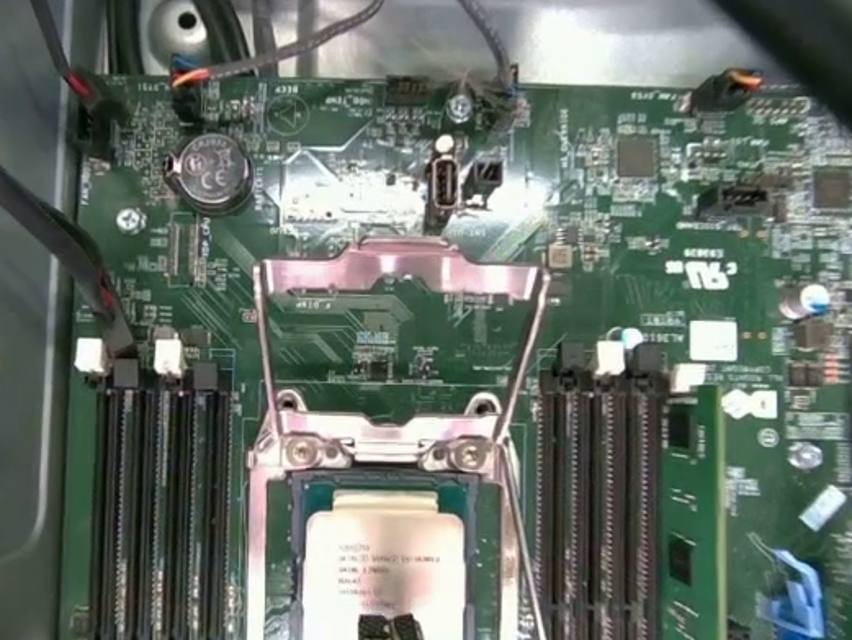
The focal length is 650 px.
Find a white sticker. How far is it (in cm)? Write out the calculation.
Location: (712, 338)
Endpoints: (689, 341), (738, 341)
Apparent size = 738 - 689 = 49 px
Physical size: about 1.4 cm
Distance from the camera = focal length * physical size / apparent size = 650 * 1.4 / 49 = 18.6 cm
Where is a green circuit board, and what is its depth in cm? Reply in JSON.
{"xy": [610, 169], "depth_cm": 18.8}
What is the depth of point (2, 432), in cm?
15.6
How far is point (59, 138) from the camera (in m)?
0.180
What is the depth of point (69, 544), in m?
0.180
